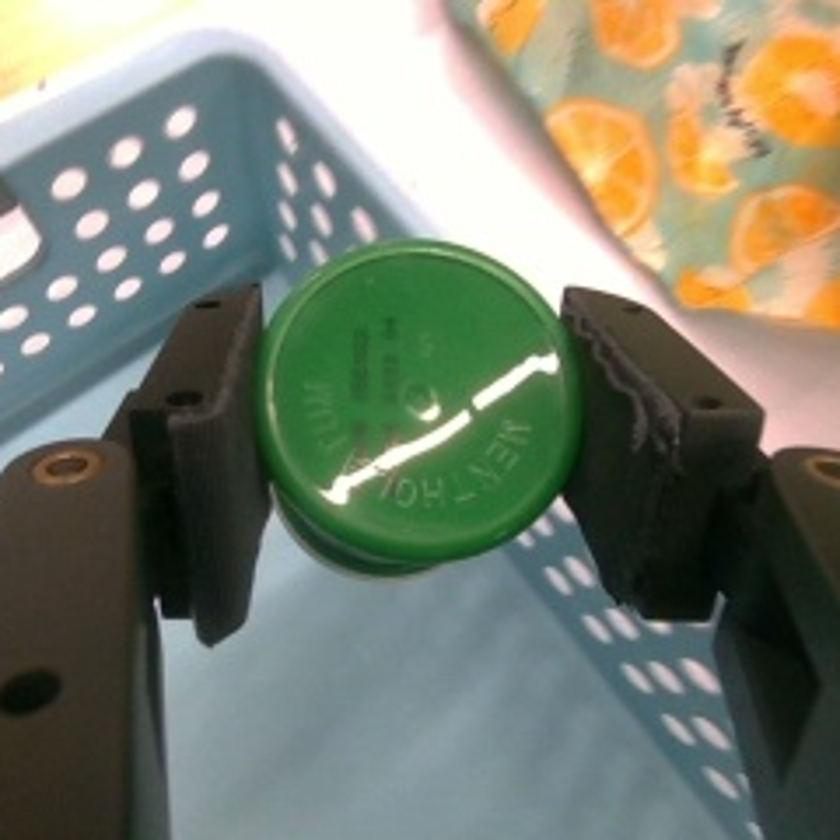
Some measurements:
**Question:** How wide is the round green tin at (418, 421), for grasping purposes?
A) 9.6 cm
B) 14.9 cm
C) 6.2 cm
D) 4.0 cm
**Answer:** D)

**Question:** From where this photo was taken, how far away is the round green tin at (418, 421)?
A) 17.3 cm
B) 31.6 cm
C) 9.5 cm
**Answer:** C)

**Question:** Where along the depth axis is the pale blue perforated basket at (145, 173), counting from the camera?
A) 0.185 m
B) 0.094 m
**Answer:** A)

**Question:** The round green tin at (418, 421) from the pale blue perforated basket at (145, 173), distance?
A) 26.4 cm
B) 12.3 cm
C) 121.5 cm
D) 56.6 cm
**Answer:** B)

